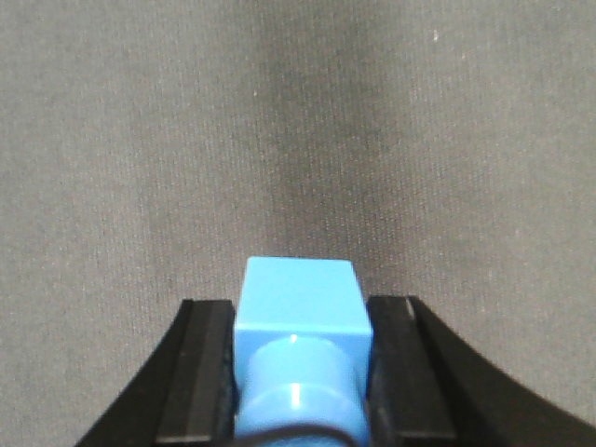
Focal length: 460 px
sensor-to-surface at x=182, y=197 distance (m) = 0.240
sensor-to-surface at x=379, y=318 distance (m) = 0.097
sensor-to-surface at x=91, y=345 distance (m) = 0.244
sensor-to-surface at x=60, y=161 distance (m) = 0.247
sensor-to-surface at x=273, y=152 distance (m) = 0.235
